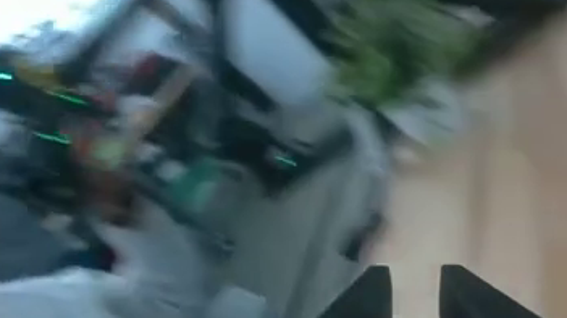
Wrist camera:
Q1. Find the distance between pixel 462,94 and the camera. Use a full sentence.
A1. The range from the camera to pixel 462,94 is 60.0 centimeters.

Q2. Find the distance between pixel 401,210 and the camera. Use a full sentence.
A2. The range from the camera to pixel 401,210 is 52.4 centimeters.

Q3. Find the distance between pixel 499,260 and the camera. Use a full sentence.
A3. The range from the camera to pixel 499,260 is 36.1 centimeters.

